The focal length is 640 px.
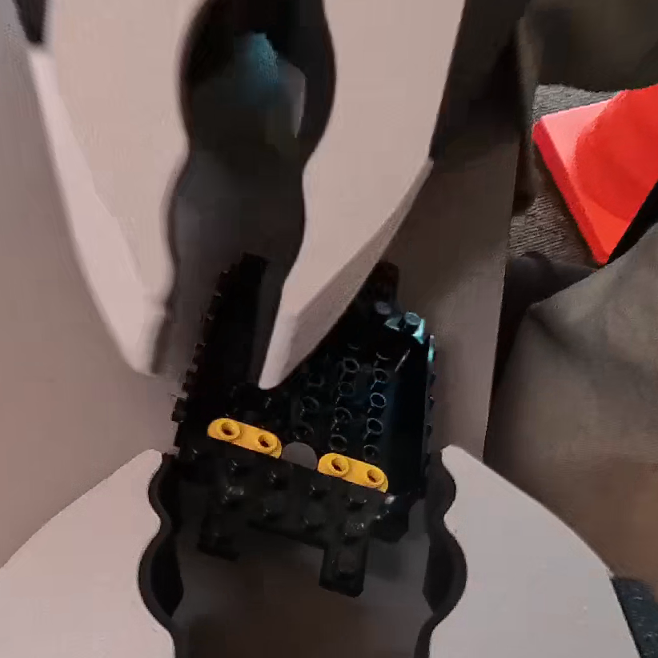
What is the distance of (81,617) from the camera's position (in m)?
0.077

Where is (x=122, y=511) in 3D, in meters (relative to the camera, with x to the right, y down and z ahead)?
(-0.035, 0.031, 0.101)

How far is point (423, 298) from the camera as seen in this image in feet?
0.609

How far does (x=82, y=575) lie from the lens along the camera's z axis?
8.6 cm

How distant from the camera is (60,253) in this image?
164 mm

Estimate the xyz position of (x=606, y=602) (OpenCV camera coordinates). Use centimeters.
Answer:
(3.7, 3.7, 8.2)

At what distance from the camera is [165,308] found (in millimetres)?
127

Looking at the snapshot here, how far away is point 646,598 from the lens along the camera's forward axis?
8.2 centimetres

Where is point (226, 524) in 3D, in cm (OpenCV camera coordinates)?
(-2.0, 3.8, 11.7)

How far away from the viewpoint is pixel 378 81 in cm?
13.1

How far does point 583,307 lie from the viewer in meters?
0.248

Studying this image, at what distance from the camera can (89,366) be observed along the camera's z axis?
0.150 meters
